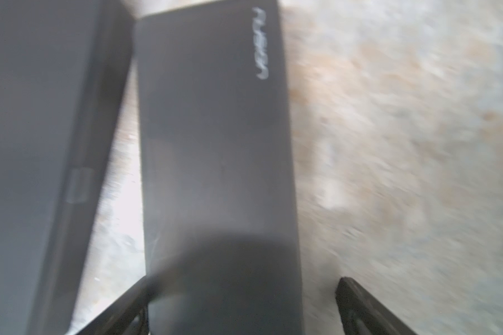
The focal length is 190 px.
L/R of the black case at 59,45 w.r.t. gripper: Left.
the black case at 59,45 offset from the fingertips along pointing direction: 6 centimetres.
